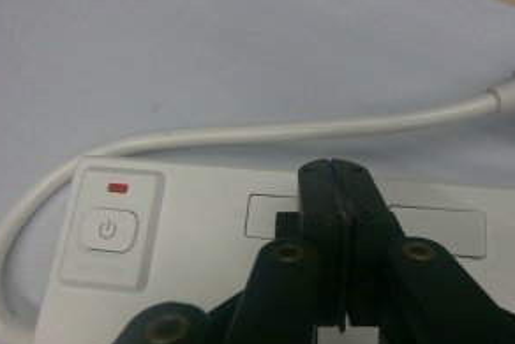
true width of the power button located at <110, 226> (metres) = 0.018
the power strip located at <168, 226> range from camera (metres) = 0.122
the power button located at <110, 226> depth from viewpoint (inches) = 4.8
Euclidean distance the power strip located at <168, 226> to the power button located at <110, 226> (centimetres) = 1.9
